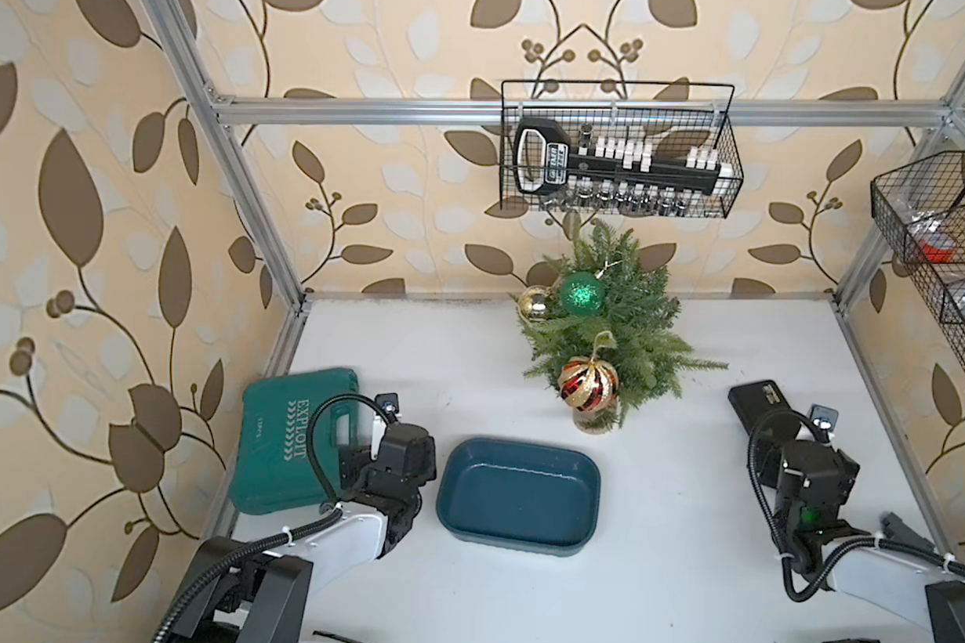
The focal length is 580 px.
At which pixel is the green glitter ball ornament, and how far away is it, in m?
(583, 294), 0.718 m
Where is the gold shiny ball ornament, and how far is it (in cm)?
(535, 304), 79.8 cm
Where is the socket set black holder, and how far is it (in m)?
(544, 161), 0.868 m
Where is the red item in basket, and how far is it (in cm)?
(936, 247), 82.7 cm
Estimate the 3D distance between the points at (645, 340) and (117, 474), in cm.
72.6
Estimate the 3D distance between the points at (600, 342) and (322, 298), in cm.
78.4
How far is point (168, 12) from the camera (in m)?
0.822
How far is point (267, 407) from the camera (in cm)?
100.0
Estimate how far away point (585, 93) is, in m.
0.932
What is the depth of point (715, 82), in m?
0.928
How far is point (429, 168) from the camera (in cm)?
103.8
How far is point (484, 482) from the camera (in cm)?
95.8
